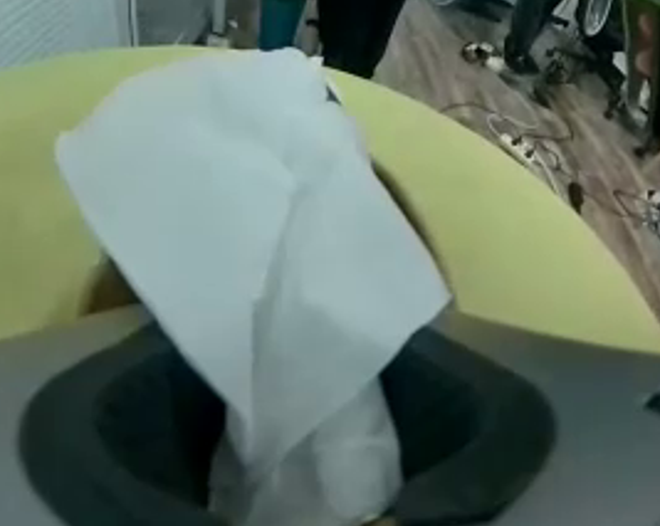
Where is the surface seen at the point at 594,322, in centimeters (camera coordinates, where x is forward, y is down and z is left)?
(30.8, 6.5, -22.1)

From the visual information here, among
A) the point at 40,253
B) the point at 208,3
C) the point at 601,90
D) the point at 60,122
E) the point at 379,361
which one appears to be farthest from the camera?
the point at 601,90

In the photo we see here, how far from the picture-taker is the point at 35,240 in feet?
0.73

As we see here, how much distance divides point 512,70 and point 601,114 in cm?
64.8

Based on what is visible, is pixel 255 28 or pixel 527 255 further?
pixel 255 28

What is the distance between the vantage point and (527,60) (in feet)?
6.19

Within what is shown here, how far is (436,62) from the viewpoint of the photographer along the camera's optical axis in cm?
177.6

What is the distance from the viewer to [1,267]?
8.14 inches

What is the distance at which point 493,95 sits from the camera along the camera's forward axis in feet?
5.74

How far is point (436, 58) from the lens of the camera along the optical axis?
5.902 ft

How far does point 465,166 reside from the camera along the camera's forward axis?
36.0 centimetres

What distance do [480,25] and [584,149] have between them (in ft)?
3.88

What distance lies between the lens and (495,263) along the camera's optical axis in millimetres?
313

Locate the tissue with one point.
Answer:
(263, 223)

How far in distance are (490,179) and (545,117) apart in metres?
1.82

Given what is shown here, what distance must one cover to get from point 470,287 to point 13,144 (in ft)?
1.28

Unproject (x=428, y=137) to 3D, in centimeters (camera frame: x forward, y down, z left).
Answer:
(37.1, -12.4, -10.5)

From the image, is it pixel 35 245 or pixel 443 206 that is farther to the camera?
pixel 443 206
